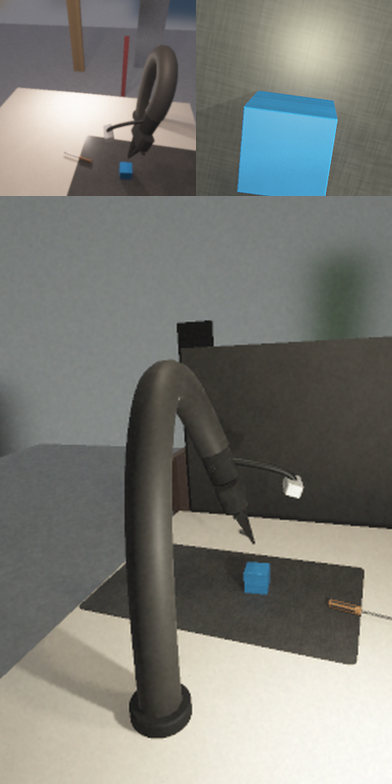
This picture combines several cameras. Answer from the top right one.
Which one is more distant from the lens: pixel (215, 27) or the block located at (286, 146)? Pixel (215, 27) is further.
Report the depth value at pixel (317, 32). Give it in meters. About 0.22 meters.
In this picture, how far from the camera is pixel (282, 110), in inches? Somewhere near 7 inches.
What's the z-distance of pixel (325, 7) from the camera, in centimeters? The depth is 21 centimeters.
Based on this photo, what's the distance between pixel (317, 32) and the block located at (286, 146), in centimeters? Somewhere around 8 centimeters.
